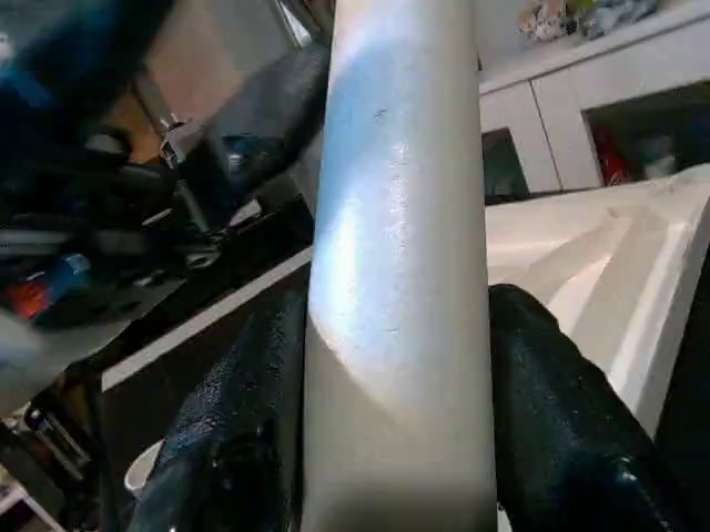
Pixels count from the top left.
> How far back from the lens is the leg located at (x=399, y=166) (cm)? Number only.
8.8
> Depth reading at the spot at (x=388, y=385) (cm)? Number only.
7.5
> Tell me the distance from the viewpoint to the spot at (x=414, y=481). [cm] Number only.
7.0
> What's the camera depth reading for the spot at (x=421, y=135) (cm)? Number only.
9.0
